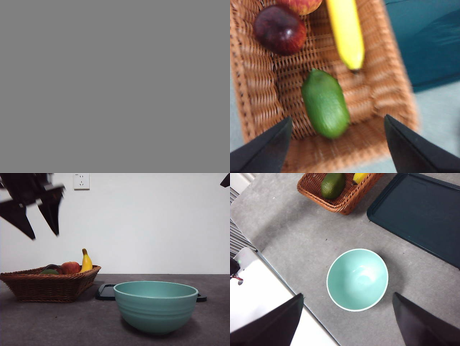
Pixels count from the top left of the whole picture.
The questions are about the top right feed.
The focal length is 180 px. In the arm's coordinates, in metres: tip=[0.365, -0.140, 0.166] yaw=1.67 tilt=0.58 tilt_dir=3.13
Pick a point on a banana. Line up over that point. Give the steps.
Banana: at (345, 25)
Going straight down, the gripper lands at: (334, 119)
Gap right in the picture ≈ 0.015 m
Gap up in the picture ≈ 0.123 m
Picture right, in the arm's axes = (cos(yaw), sin(yaw)) = (cos(1.67), sin(1.67)) = (-0.099, 0.995)
Picture up, in the arm's axes = (-sin(yaw), cos(yaw)) = (-0.995, -0.099)
Move = gap right × picture right + gap up × picture up = 0.015 × (-0.099, 0.995) + 0.123 × (-0.995, -0.099) = (-0.124, 0.003) m
Goal = tip + move = (0.365, -0.140) + (-0.124, 0.003) = (0.241, -0.137) m
Distance to move = √((-0.124)² + 0.003²) = 0.124 m
Already lined up (within 0.02 m)? 0.124 ≥ 0.02, so no
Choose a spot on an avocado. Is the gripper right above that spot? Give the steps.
Avocado: at (325, 103)
Going straight down, the gripper lands at: (334, 119)
Gap right in the picture ≈ -0.010 m
Gap up in the picture ≈ 0.018 m
Picture right, in the arm's axes = (cos(yaw), sin(yaw)) = (cos(1.67), sin(1.67)) = (-0.099, 0.995)
Picture up, in the arm's axes = (-sin(yaw), cos(yaw)) = (-0.995, -0.099)
Move = gap right × picture right + gap up × picture up = -0.010 × (-0.099, 0.995) + 0.018 × (-0.995, -0.099) = (-0.017, -0.012) m
Goal = tip + move = (0.365, -0.140) + (-0.017, -0.012) = (0.348, -0.152) m
Distance to move = √((-0.017)² + (-0.012)²) = 0.021 m
Lined up (within 0.02 m)? 0.021 ≥ 0.02, so no
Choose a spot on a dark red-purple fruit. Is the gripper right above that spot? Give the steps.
Dark red-purple fruit: at (279, 29)
Going straight down, the gripper lands at: (334, 119)
Gap right in the picture ≈ -0.064 m
Gap up in the picture ≈ 0.103 m
Picture right, in the arm's axes = (cos(yaw), sin(yaw)) = (cos(1.67), sin(1.67)) = (-0.099, 0.995)
Picture up, in the arm's axes = (-sin(yaw), cos(yaw)) = (-0.995, -0.099)
Move = gap right × picture right + gap up × picture up = -0.064 × (-0.099, 0.995) + 0.103 × (-0.995, -0.099) = (-0.096, -0.074) m
Goal = tip + move = (0.365, -0.140) + (-0.096, -0.074) = (0.269, -0.214) m
Distance to move = √((-0.096)² + (-0.074)²) = 0.121 m
Lined up (within 0.02 m)? 0.121 ≥ 0.02, so no
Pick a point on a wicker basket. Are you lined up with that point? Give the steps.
Wicker basket: at (239, 80)
Going straight down, the gripper lands at: (334, 119)
Gap right in the picture ≈ -0.106 m
Gap up in the picture ≈ 0.044 m
Picture right, in the arm's axes = (cos(yaw), sin(yaw)) = (cos(1.67), sin(1.67)) = (-0.099, 0.995)
Picture up, in the arm's axes = (-sin(yaw), cos(yaw)) = (-0.995, -0.099)
Move = gap right × picture right + gap up × picture up = -0.106 × (-0.099, 0.995) + 0.044 × (-0.995, -0.099) = (-0.033, -0.110) m
Goal = tip + move = (0.365, -0.140) + (-0.033, -0.110) = (0.332, -0.250) m
Distance to move = √((-0.033)² + (-0.110)²) = 0.115 m
Lined up (within 0.02 m)? 0.115 ≥ 0.02, so no
